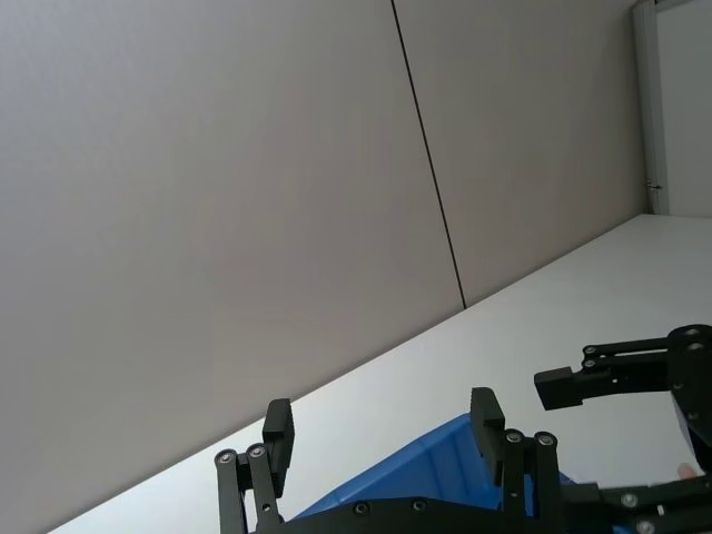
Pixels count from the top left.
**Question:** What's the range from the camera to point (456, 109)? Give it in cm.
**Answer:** about 59.6 cm

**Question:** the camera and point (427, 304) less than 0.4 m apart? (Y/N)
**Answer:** N

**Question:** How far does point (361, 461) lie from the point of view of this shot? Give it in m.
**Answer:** about 0.421 m

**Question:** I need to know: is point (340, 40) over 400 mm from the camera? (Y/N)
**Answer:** Y

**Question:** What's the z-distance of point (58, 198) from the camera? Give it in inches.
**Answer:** about 16.5 in

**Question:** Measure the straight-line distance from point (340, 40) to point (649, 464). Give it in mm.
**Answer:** about 514 mm

